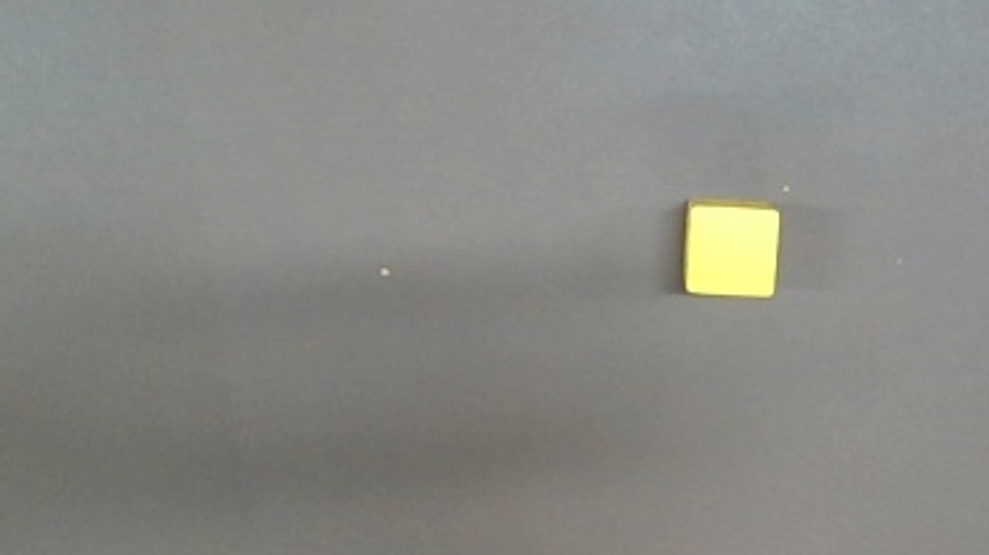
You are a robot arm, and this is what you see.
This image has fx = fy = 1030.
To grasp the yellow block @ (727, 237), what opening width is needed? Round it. Approx. 5 cm.
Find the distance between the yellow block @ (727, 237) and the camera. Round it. Approx. 58 cm.
